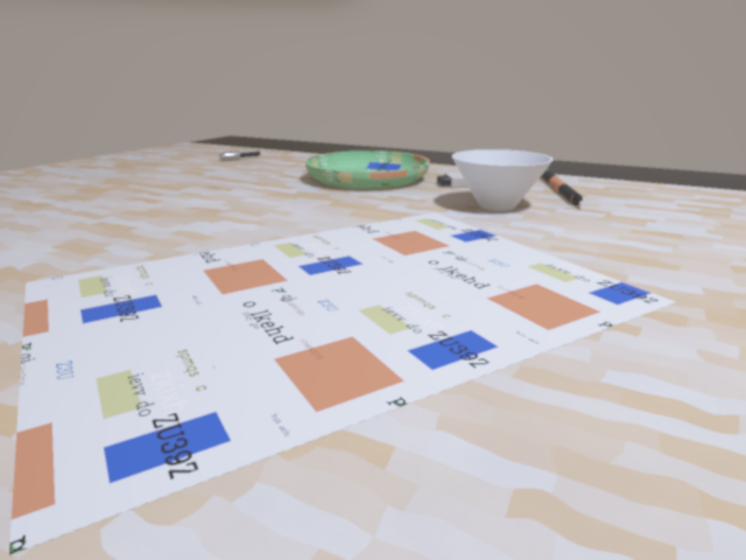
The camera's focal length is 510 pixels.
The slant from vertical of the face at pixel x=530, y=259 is 90°.
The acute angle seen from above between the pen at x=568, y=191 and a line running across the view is 86°.
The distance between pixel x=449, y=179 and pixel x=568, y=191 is 117 millimetres.
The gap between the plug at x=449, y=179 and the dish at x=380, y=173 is 12 millimetres.
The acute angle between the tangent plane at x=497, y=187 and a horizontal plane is 58°.
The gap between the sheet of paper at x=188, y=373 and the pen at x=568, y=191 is 114 millimetres.
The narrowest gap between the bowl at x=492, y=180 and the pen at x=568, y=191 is 40 millimetres.
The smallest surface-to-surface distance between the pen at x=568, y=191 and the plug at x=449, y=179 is 79 millimetres.
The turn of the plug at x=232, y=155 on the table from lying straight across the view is 33°.
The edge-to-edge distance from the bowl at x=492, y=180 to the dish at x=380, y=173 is 63 millimetres.
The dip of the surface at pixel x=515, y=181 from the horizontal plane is 58°.
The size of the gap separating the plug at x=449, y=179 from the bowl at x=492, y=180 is 48 millimetres.
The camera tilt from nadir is 67°.
